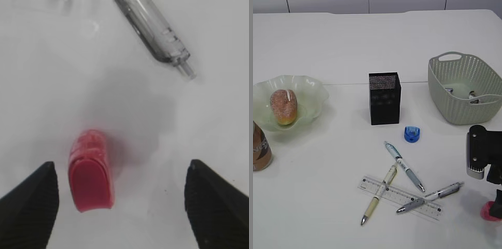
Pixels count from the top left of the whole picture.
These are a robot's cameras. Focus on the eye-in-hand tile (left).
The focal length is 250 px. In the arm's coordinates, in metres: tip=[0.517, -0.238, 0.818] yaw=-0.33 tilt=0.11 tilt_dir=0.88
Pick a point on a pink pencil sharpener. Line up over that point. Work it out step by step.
Pink pencil sharpener: at (91, 171)
Spot straight below the gripper: (118, 141)
Error right in the picture ≈ -0.014 m
Error up in the picture ≈ 0.001 m
Picture right, in the arm's axes = (cos(yaw), sin(yaw)) = (cos(-0.33), sin(-0.33)) = (0.946, -0.324)
Picture up, in the arm's axes = (-sin(yaw), cos(yaw)) = (0.324, 0.946)
Move = error right × picture right + error up × picture up = -0.014 × (0.946, -0.324) + 0.001 × (0.324, 0.946) = (-0.013, 0.005) m
New position = tip + move = (0.517, -0.238) + (-0.013, 0.005) = (0.504, -0.233) m
Distance to move = √((-0.013)² + 0.005²) = 0.014 m
Lined up before moving (within 0.02 m)? 0.014 < 0.02, so yes
